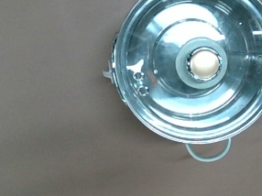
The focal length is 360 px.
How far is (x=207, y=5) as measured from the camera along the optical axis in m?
0.529

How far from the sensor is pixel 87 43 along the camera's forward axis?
2.081 feet

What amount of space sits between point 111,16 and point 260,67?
0.886 ft

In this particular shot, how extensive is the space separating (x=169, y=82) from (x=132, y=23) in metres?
0.112

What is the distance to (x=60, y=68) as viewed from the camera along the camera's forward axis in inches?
25.32

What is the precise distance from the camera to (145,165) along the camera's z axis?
2.160ft

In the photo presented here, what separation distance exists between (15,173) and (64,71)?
208 millimetres

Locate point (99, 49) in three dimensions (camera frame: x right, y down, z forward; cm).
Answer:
(-5.3, -8.5, 63.4)

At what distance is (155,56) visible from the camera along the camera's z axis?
56.8 centimetres

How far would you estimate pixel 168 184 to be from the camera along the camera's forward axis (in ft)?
2.168

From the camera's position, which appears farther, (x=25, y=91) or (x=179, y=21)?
(x=25, y=91)

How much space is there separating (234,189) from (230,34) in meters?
0.297

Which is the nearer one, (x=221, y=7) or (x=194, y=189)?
(x=221, y=7)

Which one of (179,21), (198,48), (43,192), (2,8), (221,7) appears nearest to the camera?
(198,48)

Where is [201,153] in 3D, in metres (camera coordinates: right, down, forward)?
(0.131, 0.102, 0.645)

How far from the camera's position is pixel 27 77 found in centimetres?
64.9

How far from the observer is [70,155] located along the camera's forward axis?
664 mm

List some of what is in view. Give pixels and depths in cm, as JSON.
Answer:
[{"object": "lidded pot", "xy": [199, 71], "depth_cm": 45.0}]
